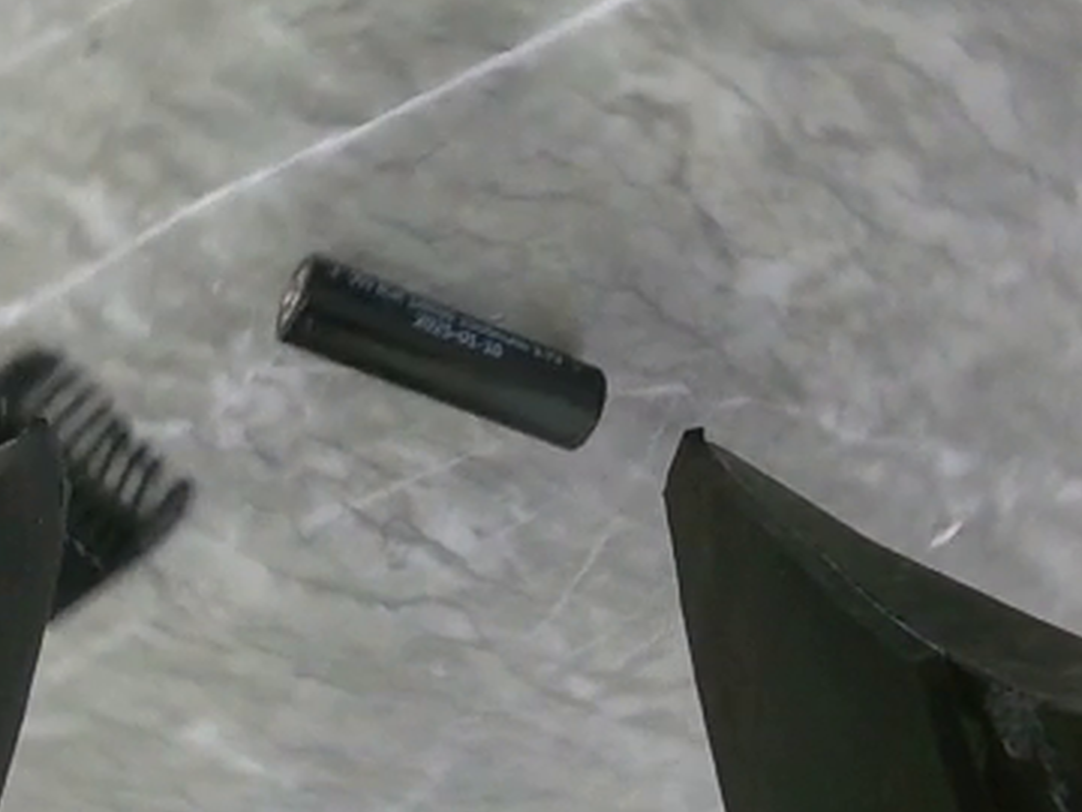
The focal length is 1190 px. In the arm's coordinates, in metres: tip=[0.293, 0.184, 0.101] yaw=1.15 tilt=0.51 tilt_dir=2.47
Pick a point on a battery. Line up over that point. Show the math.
Battery: pixel (341, 314)
Going straight down, the gripper lands at: (317, 252)
Offset right in the image: about 0.004 m
Offset up in the image: about -0.009 m
Image right, in the arm's axes = (cos(yaw), sin(yaw)) = (cos(1.15), sin(1.15)) = (0.408, 0.913)
Image up, in the arm's axes = (-sin(yaw), cos(yaw)) = (-0.913, 0.408)
Move = offset right * image right + offset up * image up = 0.004 * (0.408, 0.913) + (-0.009) * (-0.913, 0.408) = (0.010, 0.000) m
Target = tip + move = (0.293, 0.184) + (0.010, 0.000) = (0.303, 0.184) m
Distance to move = sqrt(0.010^2 + 0.000^2) = 0.010 m
Lined up to begin with (within 0.02 m)? 0.010 < 0.02, so yes
